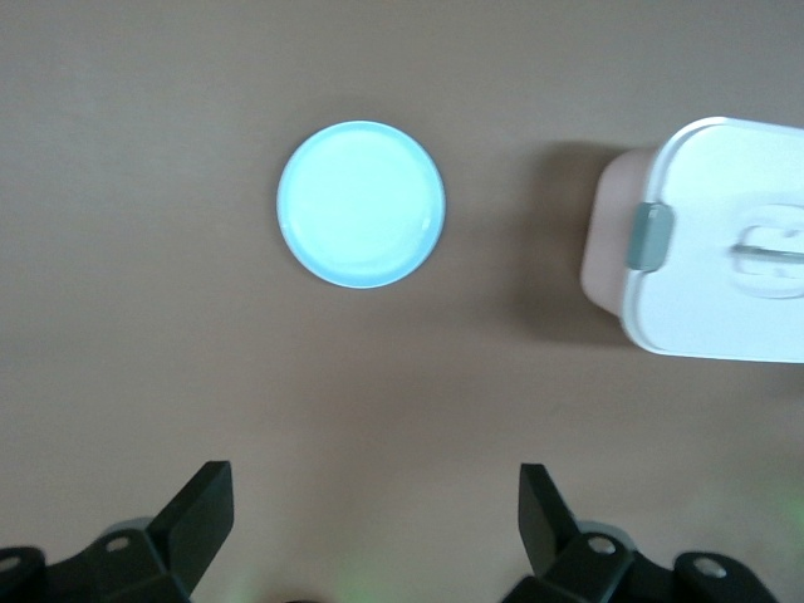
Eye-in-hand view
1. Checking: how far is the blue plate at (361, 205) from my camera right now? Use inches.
Roughly 22.2 inches.
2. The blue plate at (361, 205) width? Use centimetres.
I'd say 19.1 centimetres.
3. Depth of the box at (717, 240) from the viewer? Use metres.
Estimated at 0.483 metres.
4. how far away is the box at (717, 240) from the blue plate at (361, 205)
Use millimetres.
Roughly 376 millimetres in a straight line.
